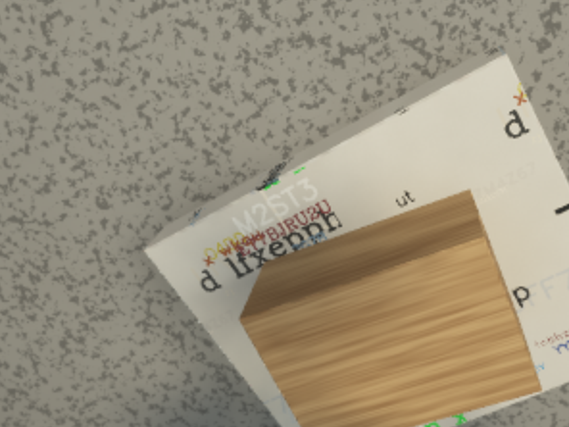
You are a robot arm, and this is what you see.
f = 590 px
Q1. Is the box @ column 387, row 179 nearer than 7 cm to the camera or not? Answer yes or no.
A1. no

Q2. Can you tell how far pixel column 458, row 214 is from the camera? Round it. Tell me briefly.
A2. Looks like 16 cm.

Q3. What's the distance to pixel column 423, row 110 from the camera position? Round it. Tell me briefly.
A3. Estimated at 16 cm.

Q4. What's the z-distance of the block @ column 391, row 326 from the camera? Round it. Tell me briefly.
A4. 16 cm from the camera.

Q5. Which is closer to where the photo was taken from, pixel column 106, row 402 or pixel column 418, row 312? Tell me briefly.
A5. Pixel column 418, row 312 is nearer.

Q6. What's nearer the camera in this picture, pixel column 510, row 379 or pixel column 20, row 110? Tell me briefly.
A6. That would be pixel column 510, row 379.

Q7. Checking: how far is pixel column 475, row 333 from my camera right now? Round it. Tell me briefly.
A7. The depth is 15 cm.

